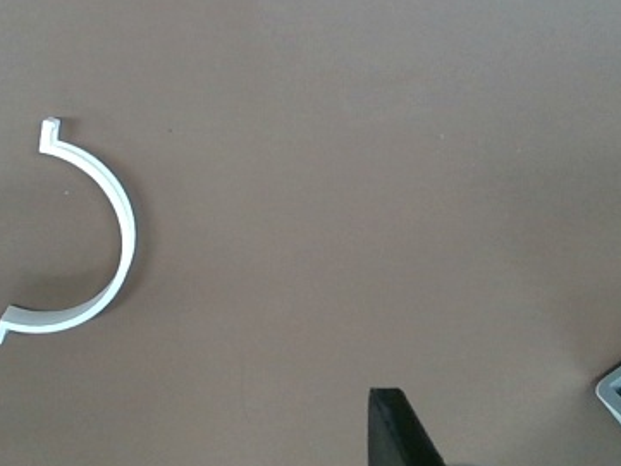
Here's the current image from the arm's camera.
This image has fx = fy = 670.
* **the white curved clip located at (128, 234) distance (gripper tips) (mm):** 384
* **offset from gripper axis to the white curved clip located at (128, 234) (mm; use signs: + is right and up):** -64, -35
